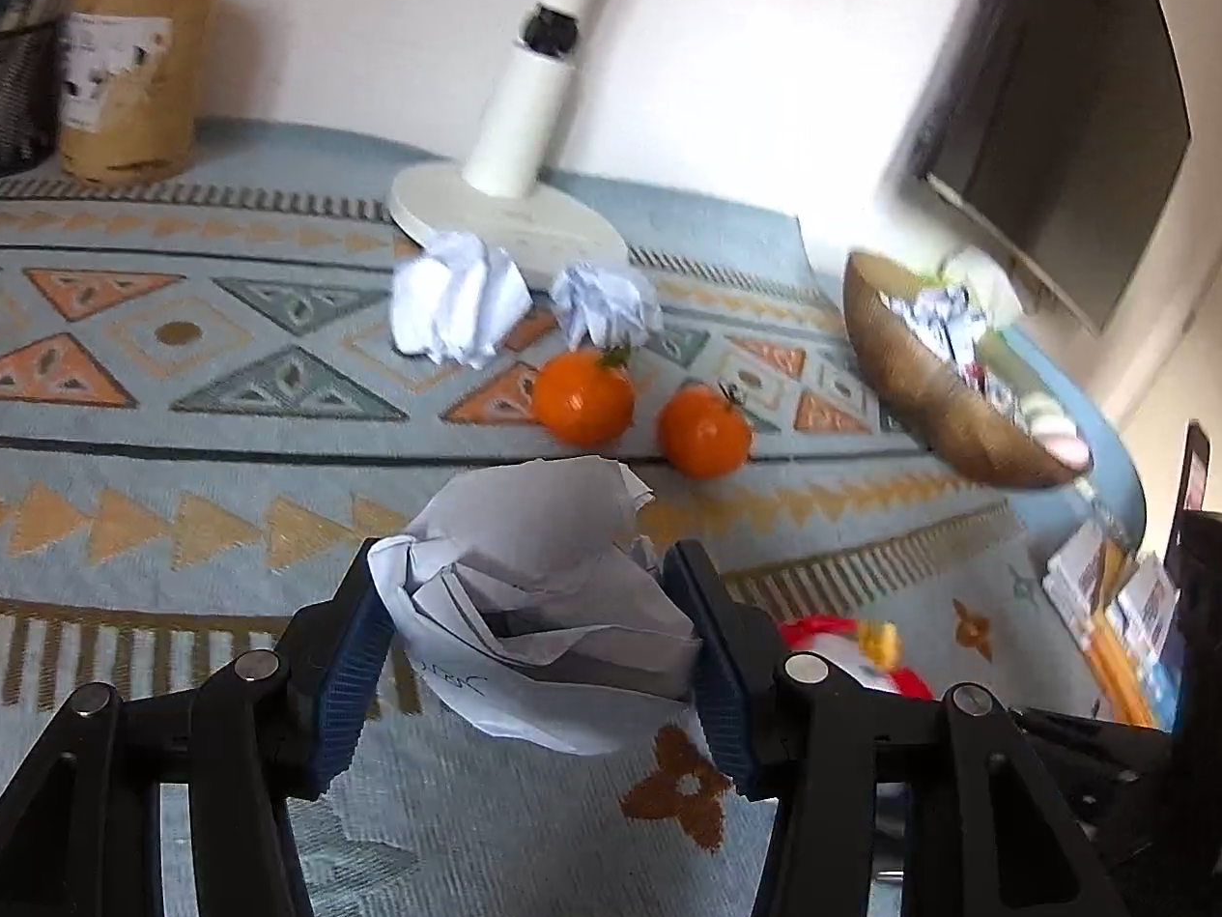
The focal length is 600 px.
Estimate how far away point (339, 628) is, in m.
0.085
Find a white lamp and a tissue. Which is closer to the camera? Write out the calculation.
White lamp: at (494, 196), depth ≈ 36.9 cm
Tissue: at (456, 300), depth ≈ 22.3 cm
Comparison: 22.3 < 36.9
Answer: tissue
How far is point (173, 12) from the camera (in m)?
0.224
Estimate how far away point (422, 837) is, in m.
0.107
